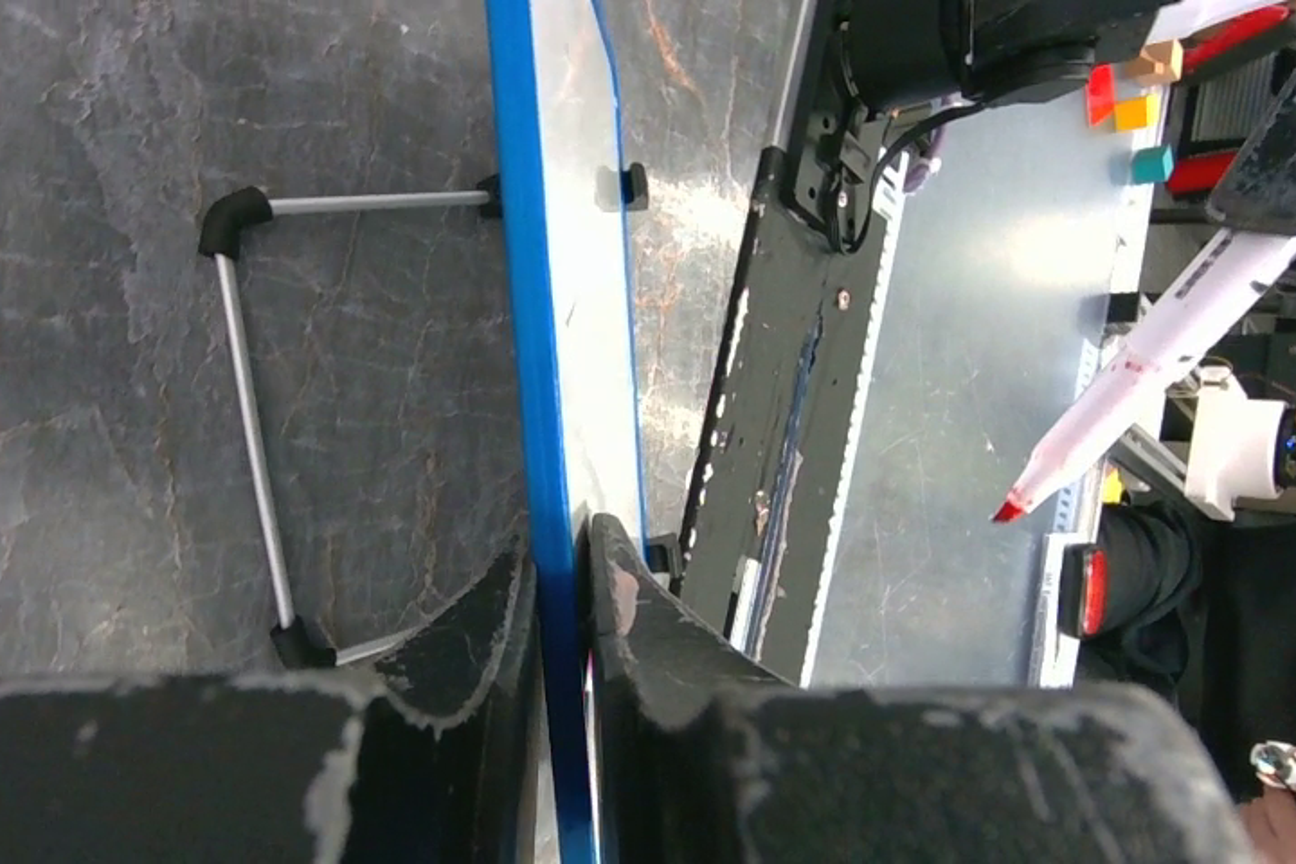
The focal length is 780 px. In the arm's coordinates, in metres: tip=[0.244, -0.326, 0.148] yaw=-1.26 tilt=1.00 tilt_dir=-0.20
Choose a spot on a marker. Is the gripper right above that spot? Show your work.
Marker: pixel (1244, 260)
Where the gripper would land: (316, 474)
Gap right in the image ~ 0.056 m
Gap up in the image ~ 0.045 m
Image right, in the arm's axes = (cos(yaw), sin(yaw)) = (cos(-1.26), sin(-1.26)) = (0.306, -0.952)
Image up, in the arm's axes = (-sin(yaw), cos(yaw)) = (0.952, 0.306)
Move = gap right * image right + gap up * image up = 0.056 * (0.306, -0.952) + 0.045 * (0.952, 0.306) = (0.060, -0.040) m
Goal = tip + move = (0.244, -0.326) + (0.060, -0.040) = (0.304, -0.366) m
Distance to move = sqrt(0.060**2 + (-0.040)**2) = 0.072 m
Lined up (within 0.02 m)? 0.072 >= 0.02, so no
